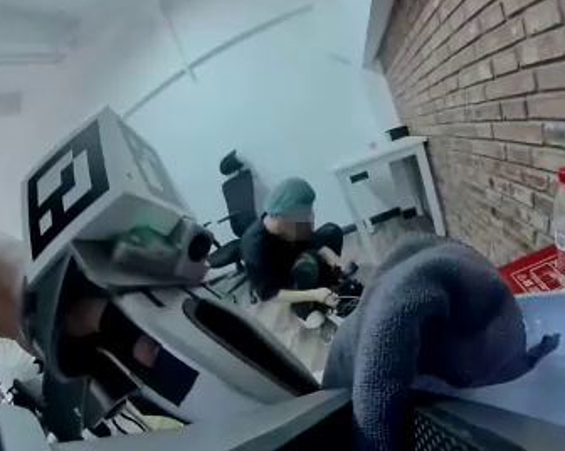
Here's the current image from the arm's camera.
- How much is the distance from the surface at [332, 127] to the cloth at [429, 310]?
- Approximately 2.32 m.
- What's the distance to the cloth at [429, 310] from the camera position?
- Approximately 0.08 m.
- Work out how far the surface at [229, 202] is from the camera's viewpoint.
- Approximately 2.50 m.
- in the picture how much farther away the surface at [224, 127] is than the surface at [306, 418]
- Approximately 2.38 m.
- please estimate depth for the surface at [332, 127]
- Approximately 2.19 m.
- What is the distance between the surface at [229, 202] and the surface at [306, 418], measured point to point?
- Approximately 2.50 m.
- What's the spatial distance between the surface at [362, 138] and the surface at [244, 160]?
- Approximately 1.09 m.
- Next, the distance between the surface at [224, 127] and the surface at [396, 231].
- Approximately 1.83 m.
